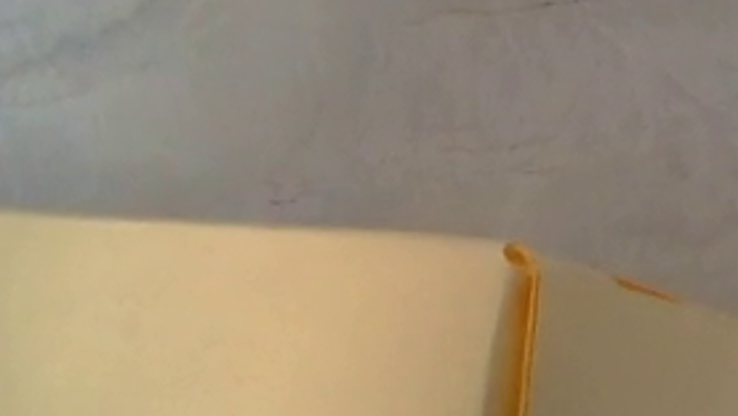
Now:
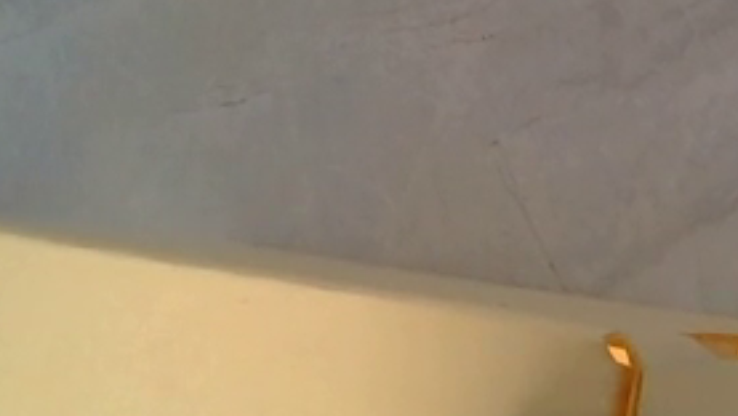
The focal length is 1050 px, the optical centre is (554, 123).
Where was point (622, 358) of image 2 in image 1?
moved
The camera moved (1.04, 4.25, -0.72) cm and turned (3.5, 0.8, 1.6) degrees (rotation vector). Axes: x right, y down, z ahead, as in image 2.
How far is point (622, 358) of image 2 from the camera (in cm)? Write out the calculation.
In image 1: it moved, so can't triangulate
Depth by eye ~ 9.0 cm
